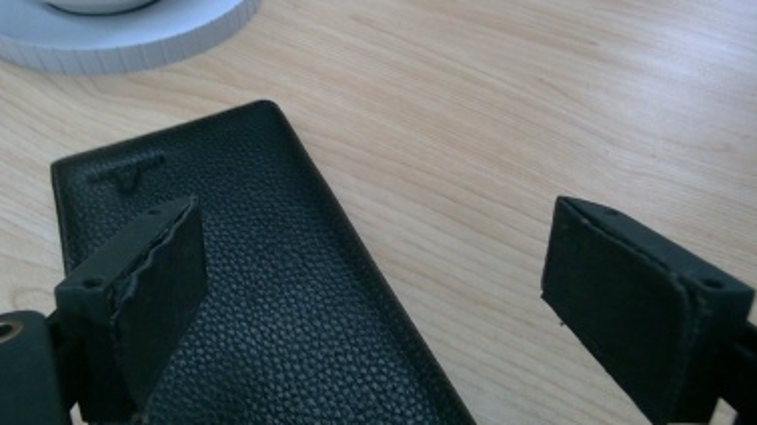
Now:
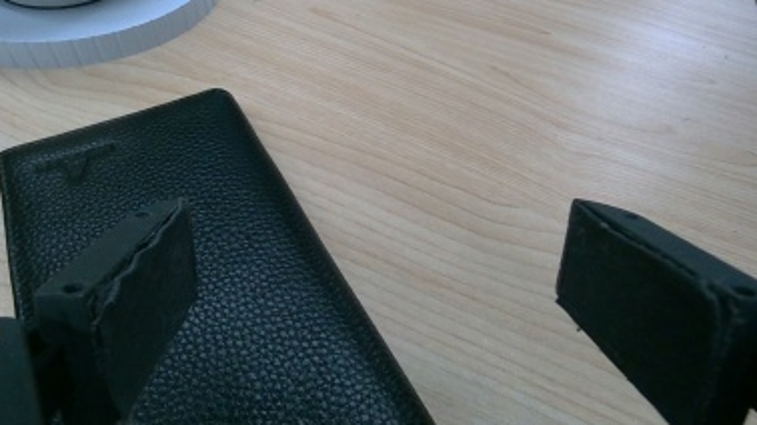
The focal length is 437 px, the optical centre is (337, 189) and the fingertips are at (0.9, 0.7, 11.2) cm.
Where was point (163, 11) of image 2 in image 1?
[206, 18]
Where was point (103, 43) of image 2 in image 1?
[148, 50]
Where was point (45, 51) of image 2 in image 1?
[92, 58]
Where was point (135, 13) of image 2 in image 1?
[179, 20]
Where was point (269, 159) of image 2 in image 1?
[317, 173]
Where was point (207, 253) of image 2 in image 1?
[261, 271]
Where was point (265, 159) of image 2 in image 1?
[313, 173]
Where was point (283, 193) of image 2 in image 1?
[333, 209]
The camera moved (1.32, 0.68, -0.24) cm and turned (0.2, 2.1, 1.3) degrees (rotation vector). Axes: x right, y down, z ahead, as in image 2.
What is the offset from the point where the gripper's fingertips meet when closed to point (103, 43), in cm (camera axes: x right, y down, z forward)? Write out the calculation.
Match in image 1: (148, 50)
Lens distortion: small
Without the rotation = (148, 50) rotated by (-0.2, -2.1, -1.3) degrees = (126, 54)
Disparity in x = 126 - 103 = 23 px
Pixels from centre = 126 - 337 = -211 px
Depth = (focal length * move right - pixels from centre * move ahead) / disparity = (437 * 1.32 - (-211) * (-0.24)) / 23 = (576.84 - 50.64) / 23 = 526.2 / 23 = 22.9 cm
Right of the camera ~ -12.4 cm
Down from the camera ~ -7.8 cm
From the fingertips = (right, down, depth) - fingertips = (-12.4, -7.8, 22.9) - (0.9, 0.7, 11.2) = (-13.3, -8.5, 11.7) cm
If I closed now, would that point be between the fingertips? no
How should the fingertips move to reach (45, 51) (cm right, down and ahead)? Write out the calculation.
Match in image 1: (92, 58)
Lens distortion: small
Without the rotation = (92, 58) rotated by (-0.2, -2.1, -1.3) degrees = (68, 63)
Disparity in x = 68 - 45 = 23 px
Pixels from centre = 68 - 337 = -269 px
Depth = (focal length * move right - pixels from centre * move ahead) / disparity = (437 * 1.32 - (-269) * (-0.24)) / 23 = (576.84 - 64.56) / 23 = 512.28 / 23 = 22.3 cm
Right of the camera ~ -15.1 cm
Down from the camera ~ -7.2 cm
From the fingertips = (right, down, depth) - fingertips = (-15.1, -7.2, 22.3) - (0.9, 0.7, 11.2) = (-16.0, -7.9, 11.1) cm
If I closed now, would that point be between the fingertips? no
